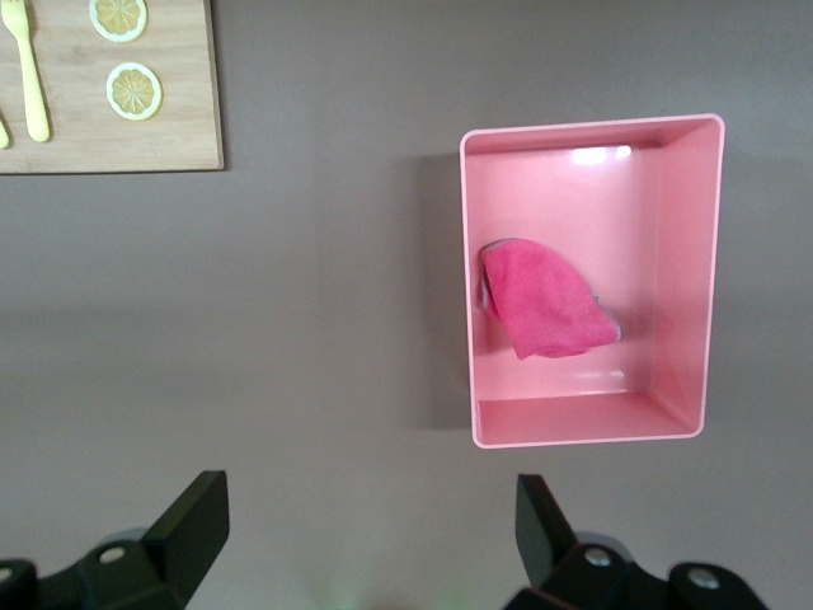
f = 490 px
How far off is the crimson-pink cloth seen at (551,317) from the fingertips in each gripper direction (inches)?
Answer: right 6.5, up 0.3, forward 14.2
